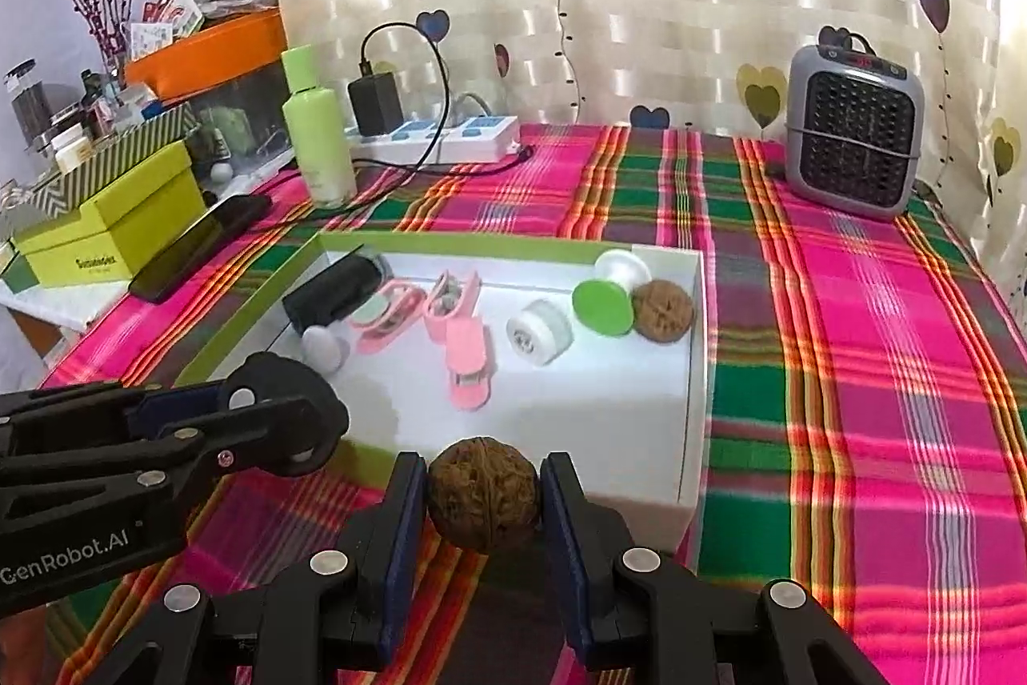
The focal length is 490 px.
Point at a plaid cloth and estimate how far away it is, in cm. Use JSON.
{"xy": [882, 408], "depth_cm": 17.8}
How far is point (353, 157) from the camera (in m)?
0.499
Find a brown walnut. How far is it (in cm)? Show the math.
Position in the image: (482, 494)
Endpoints: (483, 436), (483, 554)
Span in the image = 554 - 436 = 118 px
Physical span ~ 2.9 cm
Distance from the camera = focal length * physical span / span in the image = 490 * 2.9 / 118 = 12.0 cm
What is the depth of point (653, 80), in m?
0.462
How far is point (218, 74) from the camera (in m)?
0.487
